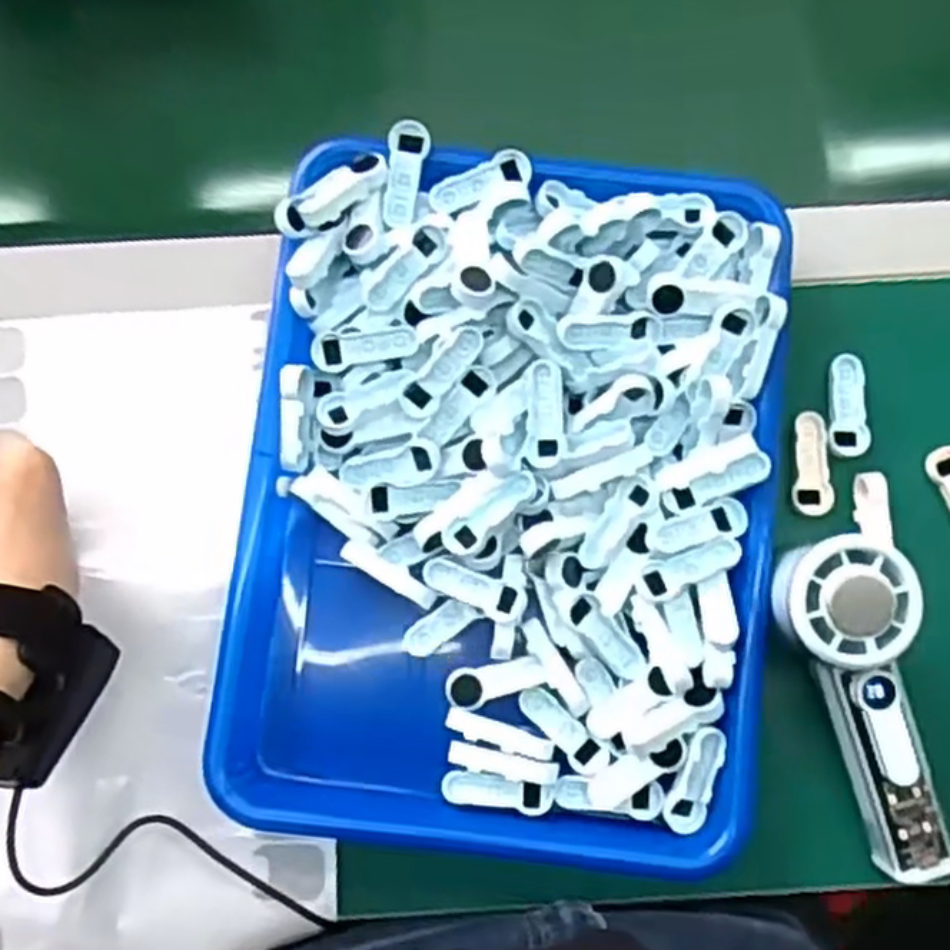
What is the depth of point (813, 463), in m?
0.500
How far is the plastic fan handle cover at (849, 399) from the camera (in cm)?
50.6
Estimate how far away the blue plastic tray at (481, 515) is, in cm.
48.5
